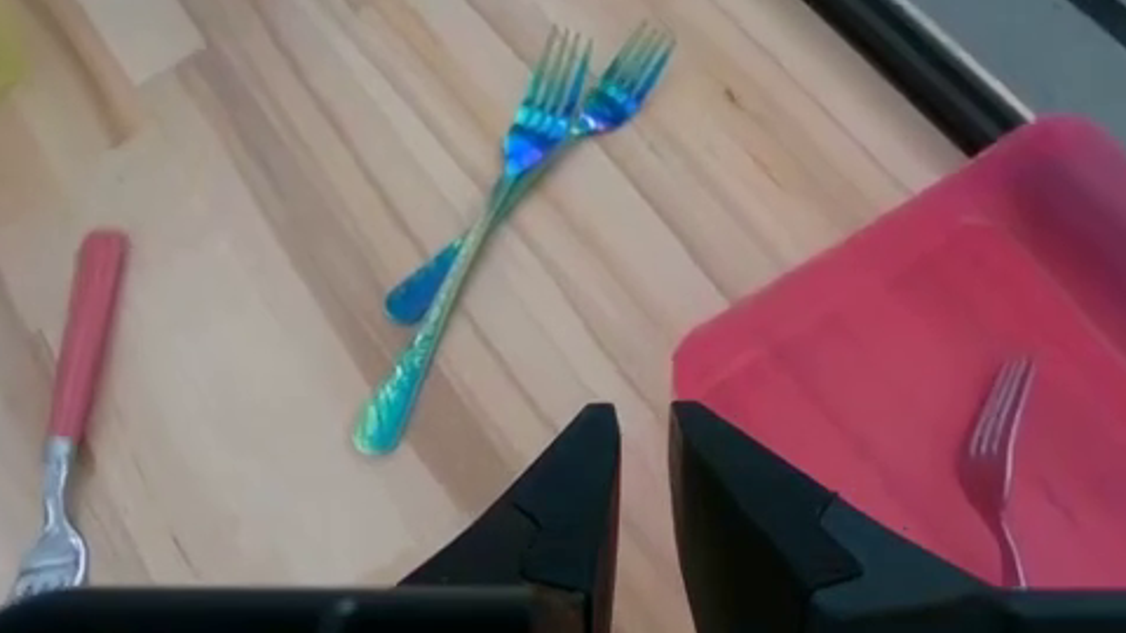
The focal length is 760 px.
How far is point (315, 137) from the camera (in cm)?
36.4
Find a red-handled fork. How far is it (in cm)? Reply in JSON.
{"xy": [988, 455], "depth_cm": 29.9}
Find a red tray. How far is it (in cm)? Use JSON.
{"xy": [1045, 261], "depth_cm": 32.2}
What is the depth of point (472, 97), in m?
0.367
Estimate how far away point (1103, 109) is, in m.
1.307
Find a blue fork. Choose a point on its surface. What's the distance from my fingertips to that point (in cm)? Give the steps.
Where the fingertips would meet: at (651, 429), depth ≈ 10.9 cm
Blue fork: at (545, 118), depth ≈ 35.6 cm
Forward = object depth - fingertip depth = 35.6 - 10.9 = 24.7 cm
Right of the fingertips ≈ -2.6 cm
Down from the fingertips ≈ -10.3 cm
Straight-line distance = sqrt(forward^2 + right^2 + down^2) = sqrt(24.7^2 + (-2.6)^2 + (-10.3)^2) = 26.9 cm
